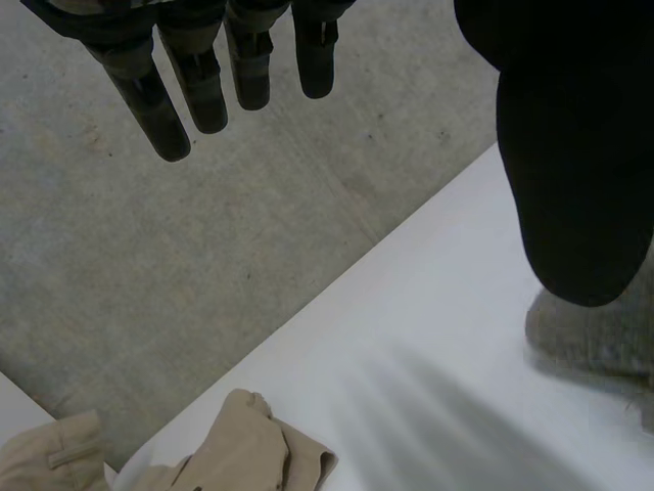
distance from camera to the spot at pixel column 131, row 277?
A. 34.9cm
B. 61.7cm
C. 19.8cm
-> B. 61.7cm
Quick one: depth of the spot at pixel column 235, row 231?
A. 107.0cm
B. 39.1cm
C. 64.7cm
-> C. 64.7cm
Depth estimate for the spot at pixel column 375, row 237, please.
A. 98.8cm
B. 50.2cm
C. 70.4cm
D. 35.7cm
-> C. 70.4cm
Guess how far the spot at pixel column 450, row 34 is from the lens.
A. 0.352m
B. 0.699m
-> B. 0.699m
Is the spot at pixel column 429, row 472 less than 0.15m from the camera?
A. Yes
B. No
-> B. No
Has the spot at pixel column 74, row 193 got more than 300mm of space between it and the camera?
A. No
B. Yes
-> B. Yes
